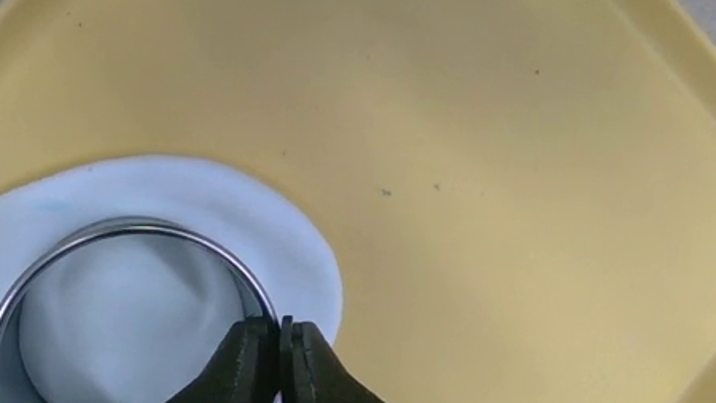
If this photo were printed on thin paper, held up to a light and viewed from the back, on which side would the yellow tray at x=487, y=123 be: right or left?
Answer: Left.
Would the yellow tray at x=487, y=123 be left of centre in a horizontally flipped copy of this image?
Answer: Yes.
